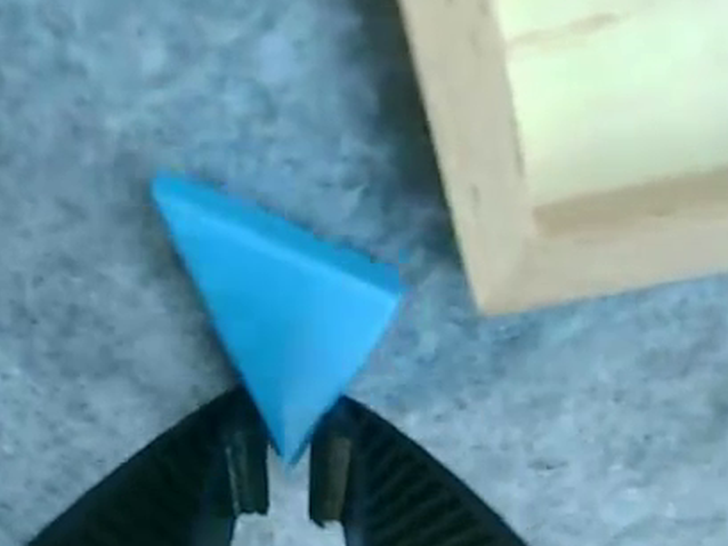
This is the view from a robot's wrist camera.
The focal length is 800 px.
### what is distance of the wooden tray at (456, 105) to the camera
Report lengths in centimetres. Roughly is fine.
9 cm.

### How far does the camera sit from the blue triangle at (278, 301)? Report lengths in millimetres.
99 mm.

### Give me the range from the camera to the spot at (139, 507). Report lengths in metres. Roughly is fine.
0.10 m.

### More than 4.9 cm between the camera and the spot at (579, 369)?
Yes.

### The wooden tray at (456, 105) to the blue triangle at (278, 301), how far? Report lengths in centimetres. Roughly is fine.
3 cm.

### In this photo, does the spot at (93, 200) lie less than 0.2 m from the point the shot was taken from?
Yes.

